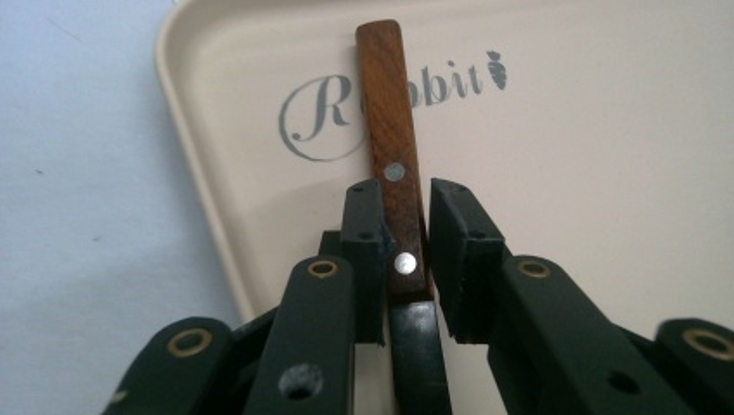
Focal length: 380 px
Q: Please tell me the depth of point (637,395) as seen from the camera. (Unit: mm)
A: About 45 millimetres
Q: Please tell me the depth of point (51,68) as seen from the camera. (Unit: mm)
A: About 113 millimetres
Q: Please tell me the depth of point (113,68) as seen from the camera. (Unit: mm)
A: About 118 millimetres
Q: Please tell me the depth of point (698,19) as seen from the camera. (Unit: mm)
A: About 218 millimetres
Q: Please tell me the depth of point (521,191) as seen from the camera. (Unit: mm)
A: About 138 millimetres
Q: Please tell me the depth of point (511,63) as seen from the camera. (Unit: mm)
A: About 162 millimetres
